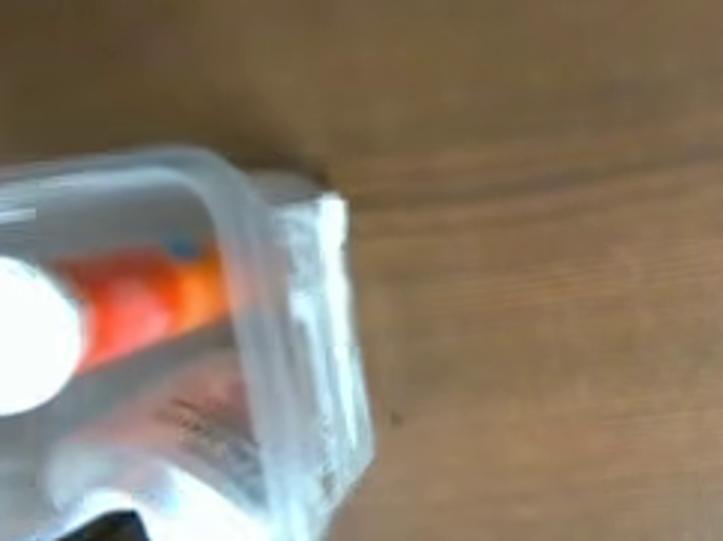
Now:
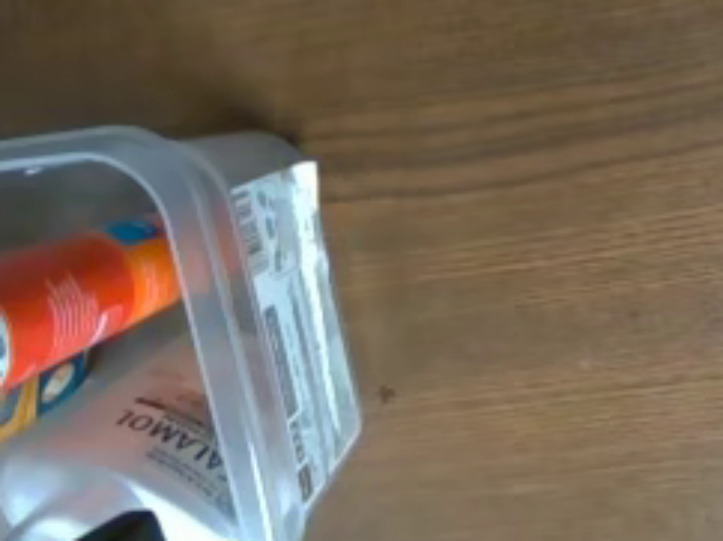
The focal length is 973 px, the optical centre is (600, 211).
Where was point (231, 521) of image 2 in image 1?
[262, 508]
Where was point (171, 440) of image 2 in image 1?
[207, 437]
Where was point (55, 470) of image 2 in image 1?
[101, 456]
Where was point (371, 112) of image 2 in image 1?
[393, 156]
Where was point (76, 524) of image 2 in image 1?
[123, 506]
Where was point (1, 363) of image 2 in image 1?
[86, 341]
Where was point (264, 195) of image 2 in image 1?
[301, 223]
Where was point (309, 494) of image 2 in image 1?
[329, 499]
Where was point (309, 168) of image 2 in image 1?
[337, 204]
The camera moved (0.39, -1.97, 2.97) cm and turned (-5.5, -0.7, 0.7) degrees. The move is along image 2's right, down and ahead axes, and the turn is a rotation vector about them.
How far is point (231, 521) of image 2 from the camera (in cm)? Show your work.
In image 1: (262, 508)
Lens distortion: small
With the camera's turn undone = (262, 508) rotated by (5.5, 0.7, -0.7) degrees = (286, 411)
Disparity in y = 411 − 521 = -110 px
Pixels from centre = 411 − 211 = 200 px
Depth = (focal length × move down − pixels from centre × move ahead) ÷ disparity = (973 × (-1.97) − 200 × 2.97) ÷ (-110) = (-1916.81 − 594) ÷ (-110) = -2510.81 ÷ (-110) = 22.8 cm
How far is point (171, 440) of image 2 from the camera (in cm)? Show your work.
In image 1: (207, 437)
Lens distortion: small
With the camera's turn undone = (207, 437) rotated by (5.5, 0.7, -0.7) degrees = (230, 344)
Disparity in y = 344 − 440 = -96 px
Pixels from centre = 344 − 211 = 133 px
Depth = (focal length × move down − pixels from centre × move ahead) ÷ disparity = (973 × (-1.97) − 133 × 2.97) ÷ (-96) = (-1916.81 − 395.01) ÷ (-96) = -2311.82 ÷ (-96) = 24.1 cm
